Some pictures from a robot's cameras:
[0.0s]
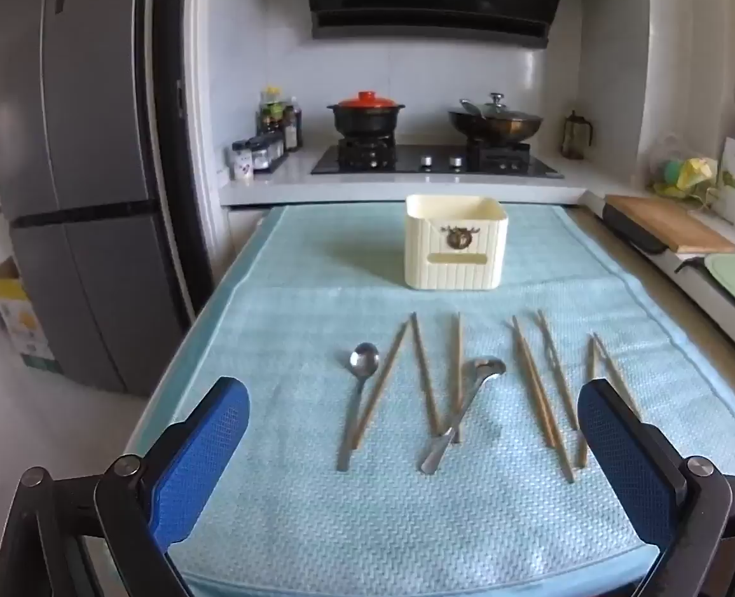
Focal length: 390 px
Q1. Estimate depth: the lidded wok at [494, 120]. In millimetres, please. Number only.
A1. 1041

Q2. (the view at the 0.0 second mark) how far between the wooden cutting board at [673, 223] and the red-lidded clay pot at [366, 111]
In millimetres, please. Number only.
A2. 917

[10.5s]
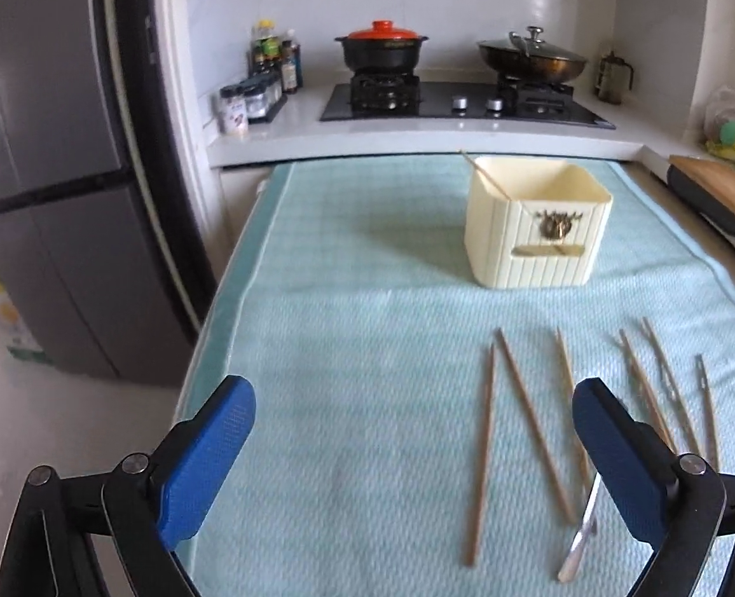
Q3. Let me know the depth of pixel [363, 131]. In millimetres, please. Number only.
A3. 769

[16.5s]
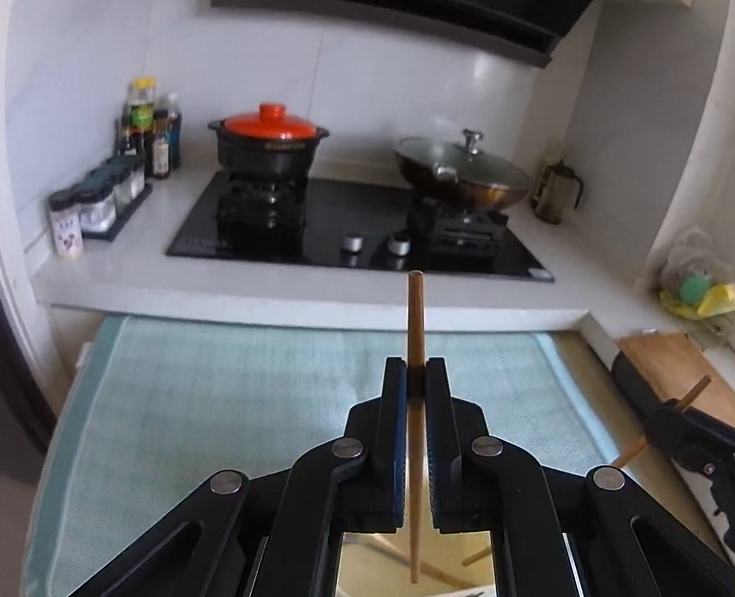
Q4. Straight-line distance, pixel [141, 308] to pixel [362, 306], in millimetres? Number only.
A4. 356

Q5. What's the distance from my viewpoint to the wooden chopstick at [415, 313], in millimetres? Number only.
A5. 137

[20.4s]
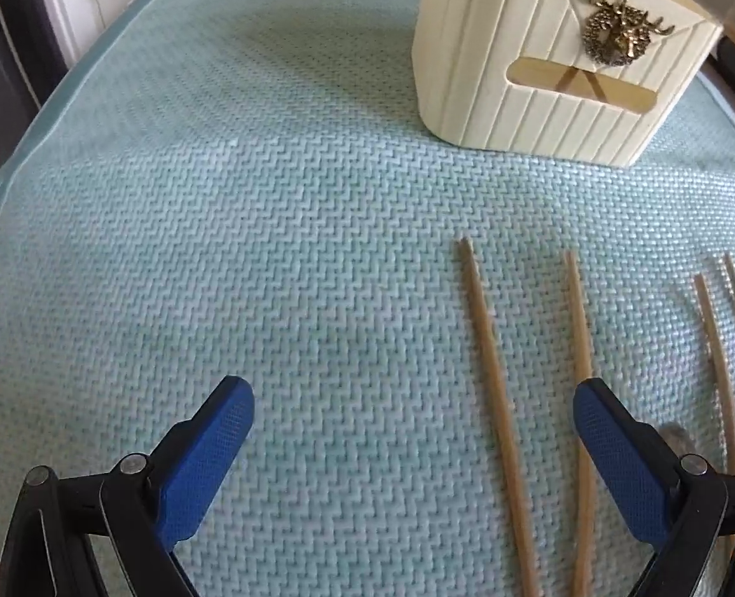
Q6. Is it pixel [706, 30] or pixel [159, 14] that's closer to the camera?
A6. pixel [706, 30]

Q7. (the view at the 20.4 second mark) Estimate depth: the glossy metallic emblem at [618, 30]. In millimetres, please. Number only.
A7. 125

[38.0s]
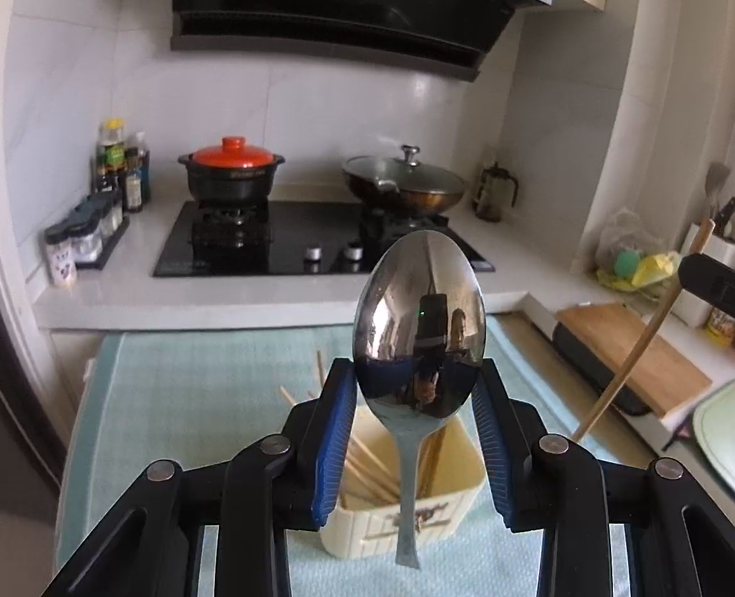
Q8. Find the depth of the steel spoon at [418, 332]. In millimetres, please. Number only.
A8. 111

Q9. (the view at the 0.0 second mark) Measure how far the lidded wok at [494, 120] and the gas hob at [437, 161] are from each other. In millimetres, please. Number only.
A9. 232

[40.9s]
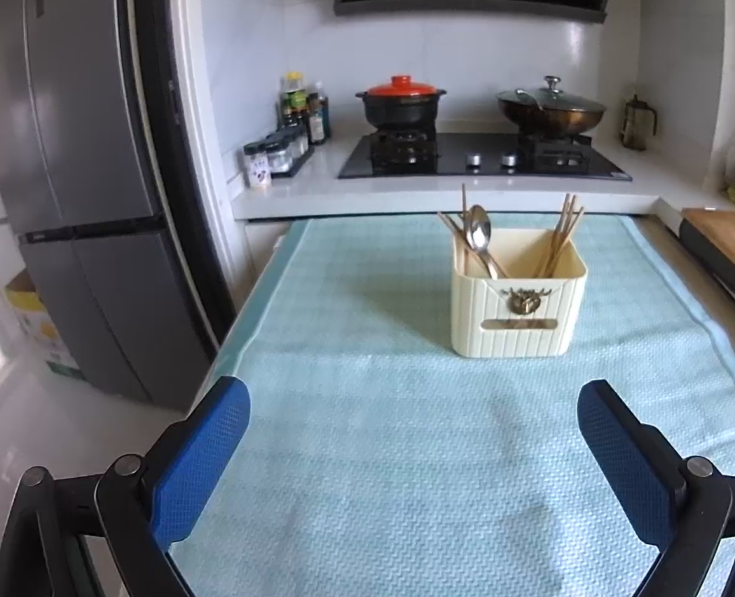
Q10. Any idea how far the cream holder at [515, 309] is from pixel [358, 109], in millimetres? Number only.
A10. 1086

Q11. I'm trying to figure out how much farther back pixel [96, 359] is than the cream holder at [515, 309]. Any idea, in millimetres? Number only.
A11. 881

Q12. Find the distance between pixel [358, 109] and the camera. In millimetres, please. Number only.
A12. 1263

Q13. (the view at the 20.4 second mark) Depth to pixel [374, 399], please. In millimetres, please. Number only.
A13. 153

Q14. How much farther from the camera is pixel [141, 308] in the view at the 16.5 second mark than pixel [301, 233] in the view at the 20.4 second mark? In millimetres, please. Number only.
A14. 366

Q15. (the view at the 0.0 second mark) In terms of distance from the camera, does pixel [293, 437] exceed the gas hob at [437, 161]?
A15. No

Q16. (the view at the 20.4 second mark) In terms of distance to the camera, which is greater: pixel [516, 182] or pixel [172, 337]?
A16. pixel [516, 182]

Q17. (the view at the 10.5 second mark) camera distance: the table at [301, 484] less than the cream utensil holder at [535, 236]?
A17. Yes

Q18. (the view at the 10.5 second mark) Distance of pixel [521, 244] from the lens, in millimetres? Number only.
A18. 424

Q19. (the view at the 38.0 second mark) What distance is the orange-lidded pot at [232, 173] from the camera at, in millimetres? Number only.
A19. 764

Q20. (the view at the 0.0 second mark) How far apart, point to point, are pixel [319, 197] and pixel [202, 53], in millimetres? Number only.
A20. 504

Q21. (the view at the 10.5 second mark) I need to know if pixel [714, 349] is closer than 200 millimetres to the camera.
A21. No

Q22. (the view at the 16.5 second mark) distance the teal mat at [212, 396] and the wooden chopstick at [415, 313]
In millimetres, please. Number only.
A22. 431

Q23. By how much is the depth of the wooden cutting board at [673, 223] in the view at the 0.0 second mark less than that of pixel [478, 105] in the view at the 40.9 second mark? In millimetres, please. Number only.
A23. 513

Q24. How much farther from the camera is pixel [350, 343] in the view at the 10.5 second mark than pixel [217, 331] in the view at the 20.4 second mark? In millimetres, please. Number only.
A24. 265

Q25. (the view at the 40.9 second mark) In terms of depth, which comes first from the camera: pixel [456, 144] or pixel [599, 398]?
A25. pixel [599, 398]

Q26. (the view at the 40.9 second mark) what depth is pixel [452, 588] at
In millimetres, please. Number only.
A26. 273

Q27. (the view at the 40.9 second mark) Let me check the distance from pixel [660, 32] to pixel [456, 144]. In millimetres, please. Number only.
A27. 836

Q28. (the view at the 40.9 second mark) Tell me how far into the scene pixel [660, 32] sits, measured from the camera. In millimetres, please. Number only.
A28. 778

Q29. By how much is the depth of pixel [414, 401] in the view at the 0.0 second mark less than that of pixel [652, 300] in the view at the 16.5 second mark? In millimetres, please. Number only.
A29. 323

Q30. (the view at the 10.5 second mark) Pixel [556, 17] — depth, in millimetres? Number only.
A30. 990

